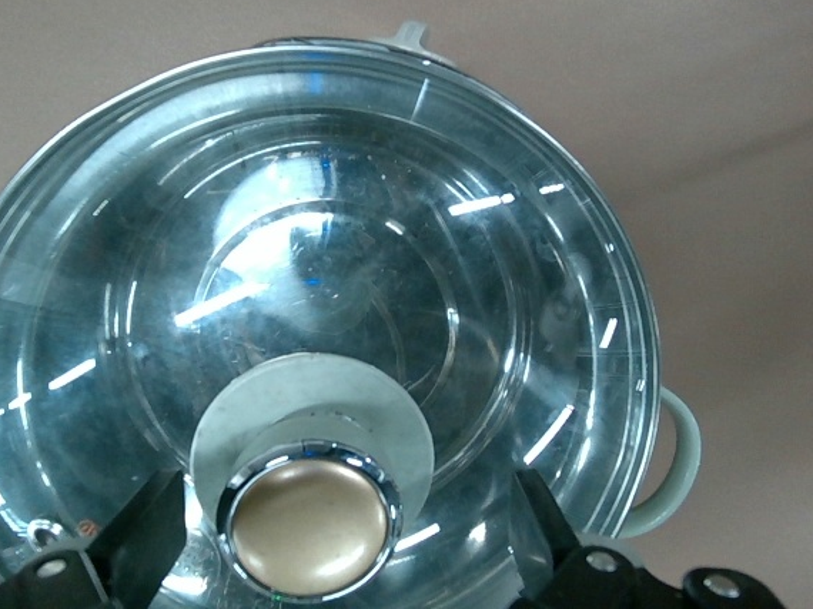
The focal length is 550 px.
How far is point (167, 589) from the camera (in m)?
0.204
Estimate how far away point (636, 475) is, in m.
0.201
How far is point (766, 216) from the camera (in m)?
0.338
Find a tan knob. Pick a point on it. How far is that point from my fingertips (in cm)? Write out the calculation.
Where the fingertips would meet: at (349, 481), depth: about 16.4 cm
Tan knob: at (311, 526), depth: about 13.2 cm
Forward = object depth - fingertip depth = 13.2 - 16.4 = -3.2 cm
Right of the fingertips: about -0.7 cm
Down from the fingertips: about -0.1 cm
Distance = sqrt(forward^2 + right^2 + down^2) = sqrt((-3.2)^2 + (-0.7)^2 + (-0.1)^2) = 3.3 cm
